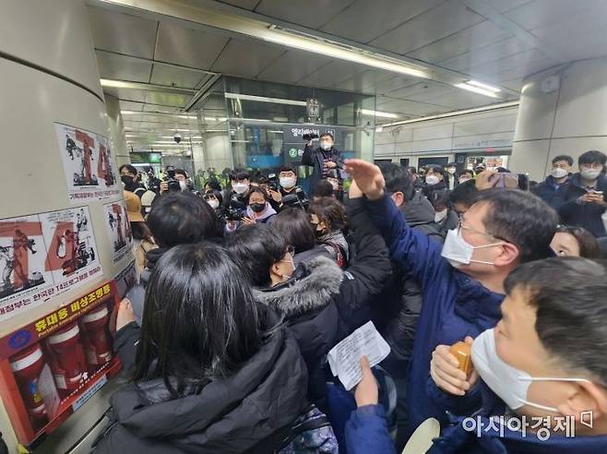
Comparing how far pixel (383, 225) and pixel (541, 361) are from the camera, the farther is pixel (383, 225).
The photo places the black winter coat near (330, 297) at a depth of 1017 millimeters.
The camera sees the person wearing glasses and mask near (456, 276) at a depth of 1105 millimeters.
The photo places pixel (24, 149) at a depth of 827 millimeters.
